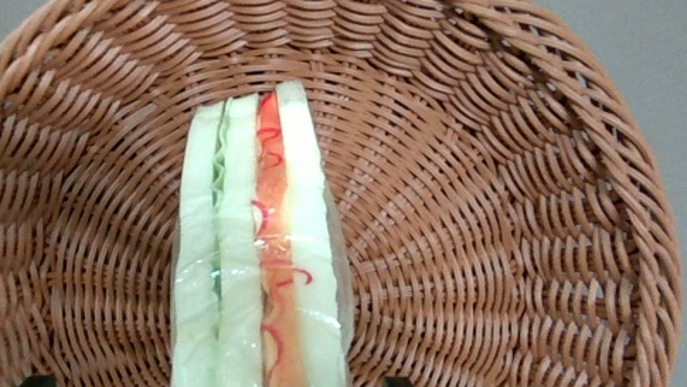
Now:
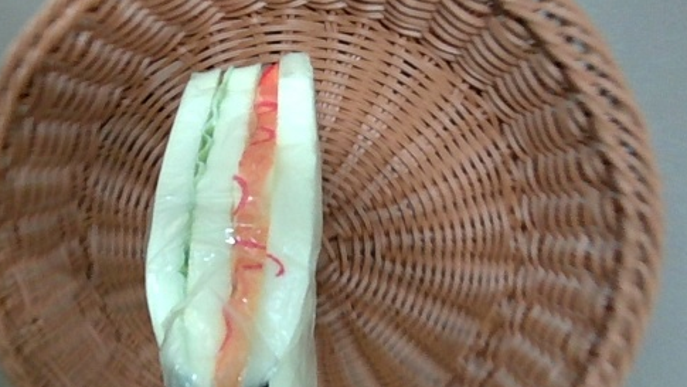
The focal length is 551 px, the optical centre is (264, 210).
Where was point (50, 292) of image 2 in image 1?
[5, 367]
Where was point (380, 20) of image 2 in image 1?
[368, 59]
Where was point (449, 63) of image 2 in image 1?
[441, 102]
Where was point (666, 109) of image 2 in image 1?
[656, 147]
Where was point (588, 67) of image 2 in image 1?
[592, 102]
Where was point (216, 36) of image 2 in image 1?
[192, 76]
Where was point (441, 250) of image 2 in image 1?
[441, 301]
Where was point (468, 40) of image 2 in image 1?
[462, 78]
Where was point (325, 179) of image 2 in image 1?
hidden
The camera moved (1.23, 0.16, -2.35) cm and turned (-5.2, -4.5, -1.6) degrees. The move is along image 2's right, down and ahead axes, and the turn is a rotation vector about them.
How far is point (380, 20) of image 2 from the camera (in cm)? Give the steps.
Same point in image 1: (368, 59)
Lens distortion: small
With the camera's turn undone = (368, 59) rotated by (5.2, 4.5, 1.6) degrees = (423, 4)
Shift in x = 423 - 380 = 43 px
Pixels from centre = 423 - 264 = 159 px
Depth = (focal length · move right - pixels from centre · move ahead) / shift = (551 · 1.23 - 159 · (-2.35)) / 43 = (677.73 - (-373.65)) / 43 = 1051.38 / 43 = 24.5 cm
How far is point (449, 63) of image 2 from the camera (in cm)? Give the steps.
Same point in image 1: (441, 102)
Lens distortion: small
With the camera's turn undone = (441, 102) rotated by (5.2, 4.5, 1.6) degrees = (499, 51)
Shift in x = 499 - 449 = 50 px
Pixels from centre = 499 - 264 = 235 px
Depth = (focal length · move right - pixels from centre · move ahead) / shift = (551 · 1.23 - 235 · (-2.35)) / 50 = (677.73 - (-552.25)) / 50 = 1229.98 / 50 = 24.6 cm
